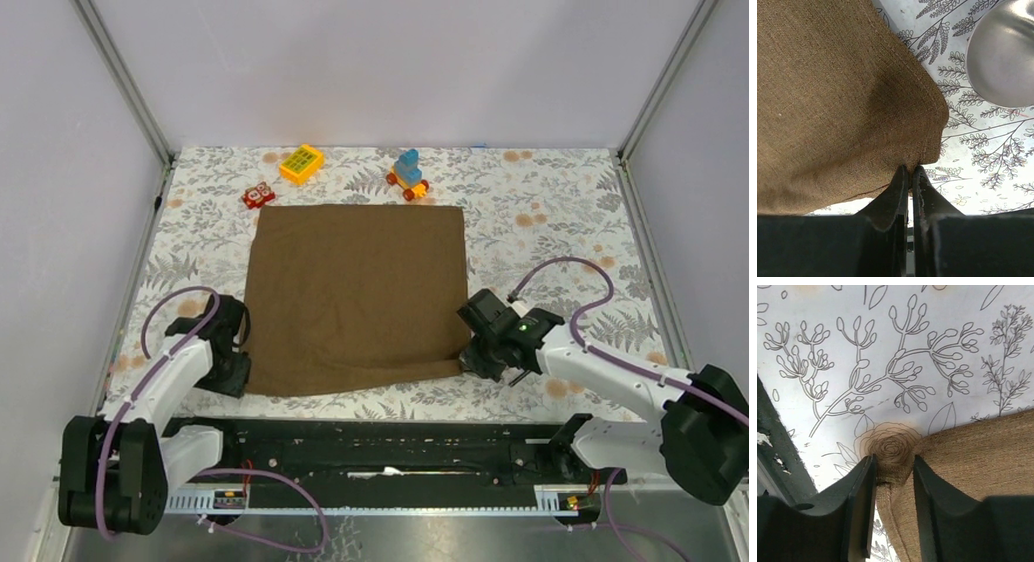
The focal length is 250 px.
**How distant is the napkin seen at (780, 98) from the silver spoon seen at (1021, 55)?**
Approx. 0.179 m

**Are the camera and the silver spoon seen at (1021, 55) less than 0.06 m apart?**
No

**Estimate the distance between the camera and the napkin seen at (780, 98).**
Approx. 0.208 m

